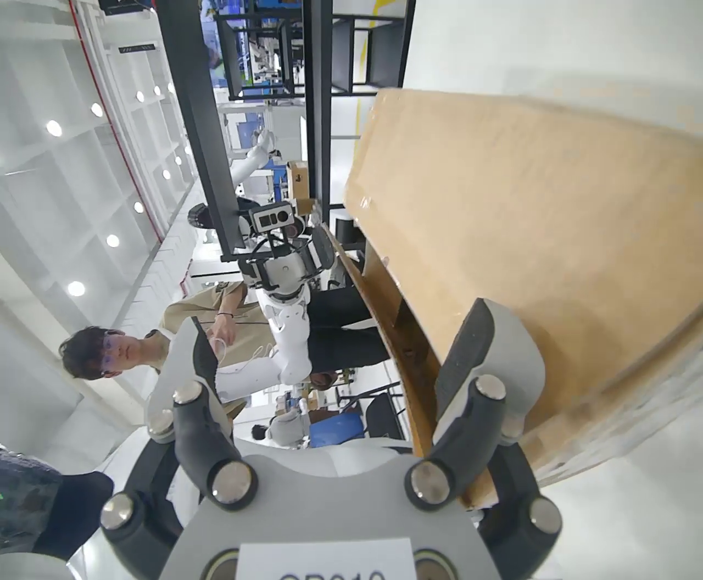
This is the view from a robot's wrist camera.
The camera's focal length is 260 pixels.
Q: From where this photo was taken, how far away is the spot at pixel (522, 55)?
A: 26.4 cm
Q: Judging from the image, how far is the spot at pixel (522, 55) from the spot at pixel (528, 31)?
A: 2.3 cm
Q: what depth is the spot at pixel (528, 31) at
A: 24.9 cm
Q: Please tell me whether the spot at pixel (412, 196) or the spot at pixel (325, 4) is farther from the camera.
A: the spot at pixel (325, 4)
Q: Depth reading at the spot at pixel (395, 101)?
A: 24.0 cm
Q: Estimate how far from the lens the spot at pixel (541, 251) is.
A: 9.5 cm
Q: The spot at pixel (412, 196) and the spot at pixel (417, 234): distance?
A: 3.0 cm
